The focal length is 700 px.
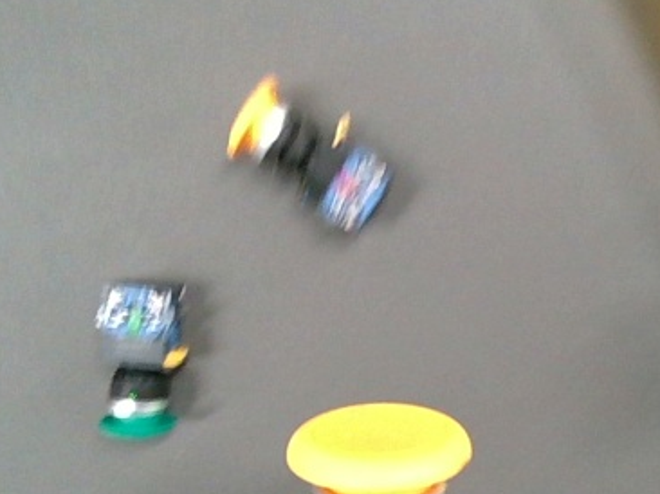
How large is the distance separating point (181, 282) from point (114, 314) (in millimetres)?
40

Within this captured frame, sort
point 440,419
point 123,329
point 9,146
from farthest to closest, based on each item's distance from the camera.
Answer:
point 9,146 → point 123,329 → point 440,419

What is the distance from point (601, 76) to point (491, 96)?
5.9 centimetres

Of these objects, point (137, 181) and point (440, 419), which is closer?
point (440, 419)

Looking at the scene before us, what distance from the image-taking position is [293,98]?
1.231 ft

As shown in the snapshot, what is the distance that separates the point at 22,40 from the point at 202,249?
13.3cm

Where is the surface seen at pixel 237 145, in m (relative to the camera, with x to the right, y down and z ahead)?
(-0.044, -0.049, 0.360)

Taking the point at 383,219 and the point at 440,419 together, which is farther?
the point at 383,219

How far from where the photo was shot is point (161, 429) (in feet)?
1.204

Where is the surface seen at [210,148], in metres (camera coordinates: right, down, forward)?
(-0.061, -0.050, 0.380)

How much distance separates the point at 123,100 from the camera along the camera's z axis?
14.95 inches

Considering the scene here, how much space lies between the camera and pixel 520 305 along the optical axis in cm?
37.9

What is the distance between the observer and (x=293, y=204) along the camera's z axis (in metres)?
0.380

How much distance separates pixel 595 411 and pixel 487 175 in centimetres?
15.0

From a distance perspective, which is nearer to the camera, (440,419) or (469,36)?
(440,419)

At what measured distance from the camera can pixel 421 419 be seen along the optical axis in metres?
0.149

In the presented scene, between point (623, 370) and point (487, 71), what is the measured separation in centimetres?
18.3

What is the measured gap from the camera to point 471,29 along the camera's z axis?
1.201ft

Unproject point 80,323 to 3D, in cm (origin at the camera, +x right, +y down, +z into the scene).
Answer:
(-13.3, 4.2, 39.2)

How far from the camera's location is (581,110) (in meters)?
0.366

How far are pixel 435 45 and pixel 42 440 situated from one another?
0.303 meters

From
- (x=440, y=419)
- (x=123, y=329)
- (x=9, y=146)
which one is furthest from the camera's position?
(x=9, y=146)

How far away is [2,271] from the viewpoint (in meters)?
0.392
